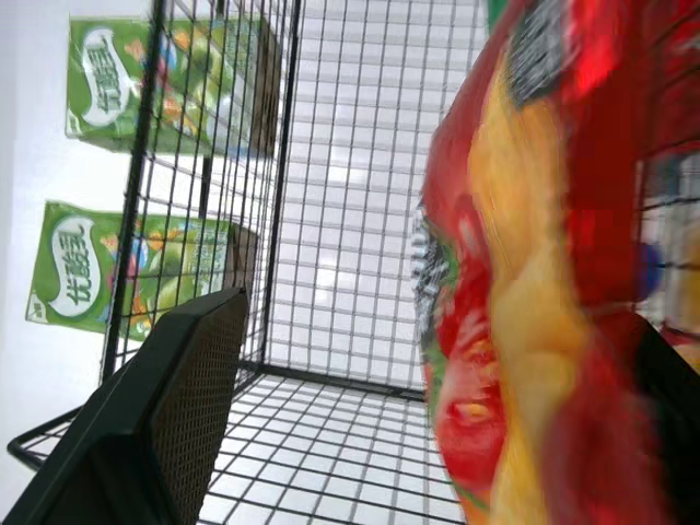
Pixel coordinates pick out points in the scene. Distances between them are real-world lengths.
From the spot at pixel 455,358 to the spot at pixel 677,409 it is 2.2 inches.
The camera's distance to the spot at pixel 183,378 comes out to 2.7 inches.
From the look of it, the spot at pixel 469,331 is 4.3 inches from the camera.
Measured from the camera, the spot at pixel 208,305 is 3.3 inches away.
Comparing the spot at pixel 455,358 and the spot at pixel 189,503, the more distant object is the spot at pixel 455,358.
